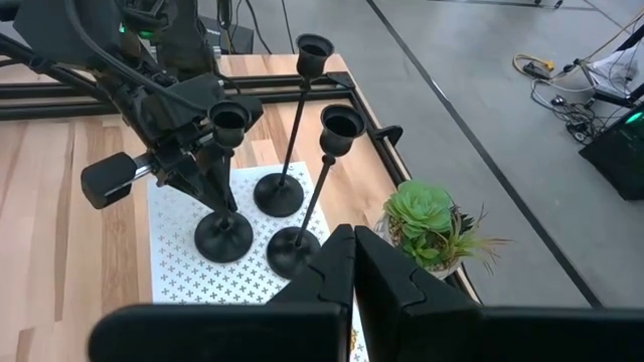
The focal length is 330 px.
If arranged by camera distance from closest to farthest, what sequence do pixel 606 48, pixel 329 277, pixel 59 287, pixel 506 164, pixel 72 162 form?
1. pixel 329 277
2. pixel 59 287
3. pixel 72 162
4. pixel 506 164
5. pixel 606 48

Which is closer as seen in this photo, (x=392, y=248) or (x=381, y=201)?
(x=392, y=248)

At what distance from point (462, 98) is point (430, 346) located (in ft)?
9.239

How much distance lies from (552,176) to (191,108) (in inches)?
101.24

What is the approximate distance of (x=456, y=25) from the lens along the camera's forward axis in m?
3.305

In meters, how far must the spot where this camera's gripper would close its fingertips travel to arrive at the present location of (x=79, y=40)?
0.270

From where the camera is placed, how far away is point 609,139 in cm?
224.4

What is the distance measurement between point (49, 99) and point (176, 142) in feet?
1.698

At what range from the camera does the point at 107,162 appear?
283 mm

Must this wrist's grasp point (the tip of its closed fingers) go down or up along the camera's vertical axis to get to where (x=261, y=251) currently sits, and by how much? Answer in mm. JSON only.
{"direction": "down", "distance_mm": 67}

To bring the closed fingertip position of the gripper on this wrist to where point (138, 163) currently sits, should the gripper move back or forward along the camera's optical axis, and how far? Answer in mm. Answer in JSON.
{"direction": "forward", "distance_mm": 194}

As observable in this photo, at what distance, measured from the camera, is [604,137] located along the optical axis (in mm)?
2273

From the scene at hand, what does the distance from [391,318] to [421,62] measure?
297.2 cm

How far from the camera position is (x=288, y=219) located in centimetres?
43.9

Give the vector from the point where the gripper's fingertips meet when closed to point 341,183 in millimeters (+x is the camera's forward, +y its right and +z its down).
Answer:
(564, 29, -17)

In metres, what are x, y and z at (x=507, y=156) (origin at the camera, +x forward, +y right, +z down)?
(2.243, 1.278, -0.182)

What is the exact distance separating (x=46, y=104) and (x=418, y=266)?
2.572ft

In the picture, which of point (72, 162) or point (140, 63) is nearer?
point (140, 63)

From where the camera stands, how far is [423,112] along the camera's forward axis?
233.4 cm

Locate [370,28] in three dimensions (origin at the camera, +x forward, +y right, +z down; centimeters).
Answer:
(290.4, 43.2, -137.4)

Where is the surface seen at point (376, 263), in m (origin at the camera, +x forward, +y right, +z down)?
(0.075, 0.012, 0.019)

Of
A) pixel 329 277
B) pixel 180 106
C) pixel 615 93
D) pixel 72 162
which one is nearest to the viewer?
pixel 329 277

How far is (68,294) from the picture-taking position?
0.451 metres

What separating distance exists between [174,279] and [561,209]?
2376 mm

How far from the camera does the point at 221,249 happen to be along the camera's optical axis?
1.245 ft

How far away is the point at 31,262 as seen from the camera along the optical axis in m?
0.464

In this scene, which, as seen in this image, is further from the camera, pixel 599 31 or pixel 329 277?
pixel 599 31
